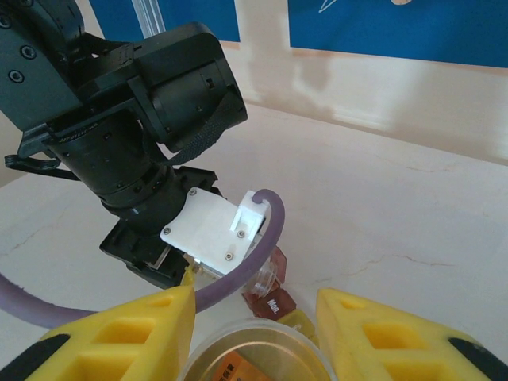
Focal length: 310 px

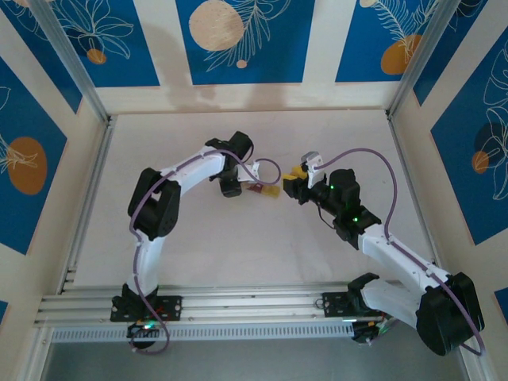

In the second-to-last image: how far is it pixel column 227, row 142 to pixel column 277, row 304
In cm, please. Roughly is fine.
36 cm
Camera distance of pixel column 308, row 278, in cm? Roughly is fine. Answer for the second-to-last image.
35 cm
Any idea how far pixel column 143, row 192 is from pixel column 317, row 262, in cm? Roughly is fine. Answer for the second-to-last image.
23 cm
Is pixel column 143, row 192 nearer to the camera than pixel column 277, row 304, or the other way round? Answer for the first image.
Pixel column 143, row 192
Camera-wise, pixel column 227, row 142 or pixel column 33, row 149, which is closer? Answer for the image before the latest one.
Pixel column 33, row 149
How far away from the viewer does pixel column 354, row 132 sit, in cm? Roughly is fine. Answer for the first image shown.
56 cm
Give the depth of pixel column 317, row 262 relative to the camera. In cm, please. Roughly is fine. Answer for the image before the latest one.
36 cm
